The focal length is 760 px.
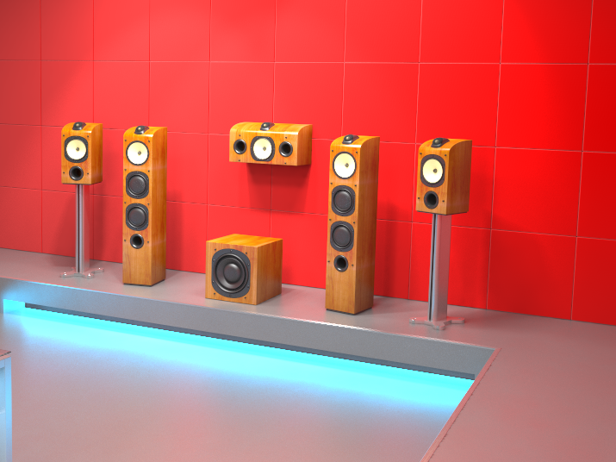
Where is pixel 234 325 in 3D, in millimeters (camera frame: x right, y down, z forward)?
(-429, 552, 4532)

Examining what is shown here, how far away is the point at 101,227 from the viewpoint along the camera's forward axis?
5.84m

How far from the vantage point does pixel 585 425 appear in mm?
2971

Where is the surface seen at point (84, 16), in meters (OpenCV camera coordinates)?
(-1.66, -1.59, 5.66)

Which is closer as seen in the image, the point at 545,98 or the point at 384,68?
the point at 545,98

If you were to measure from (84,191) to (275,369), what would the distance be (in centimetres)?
196

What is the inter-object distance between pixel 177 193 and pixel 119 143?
614 millimetres

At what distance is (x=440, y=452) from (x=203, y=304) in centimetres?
225

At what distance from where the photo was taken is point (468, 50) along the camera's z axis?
14.9ft

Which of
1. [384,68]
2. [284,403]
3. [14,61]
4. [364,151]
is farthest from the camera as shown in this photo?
[14,61]

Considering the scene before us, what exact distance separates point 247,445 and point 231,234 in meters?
1.93

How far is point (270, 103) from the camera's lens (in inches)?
202

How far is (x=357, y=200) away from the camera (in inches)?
172

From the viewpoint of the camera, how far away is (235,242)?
473cm

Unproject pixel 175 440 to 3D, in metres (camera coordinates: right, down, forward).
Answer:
(-0.57, 0.90, 3.35)

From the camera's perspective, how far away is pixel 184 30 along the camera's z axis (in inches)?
210

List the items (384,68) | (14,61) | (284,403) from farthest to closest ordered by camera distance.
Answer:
(14,61) → (384,68) → (284,403)

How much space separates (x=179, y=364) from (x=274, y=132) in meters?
1.57

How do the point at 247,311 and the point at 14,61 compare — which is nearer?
the point at 247,311

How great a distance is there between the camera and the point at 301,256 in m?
5.18

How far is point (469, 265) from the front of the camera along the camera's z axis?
15.5 ft

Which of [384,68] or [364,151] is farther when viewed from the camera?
[384,68]

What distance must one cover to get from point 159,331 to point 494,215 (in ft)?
7.32
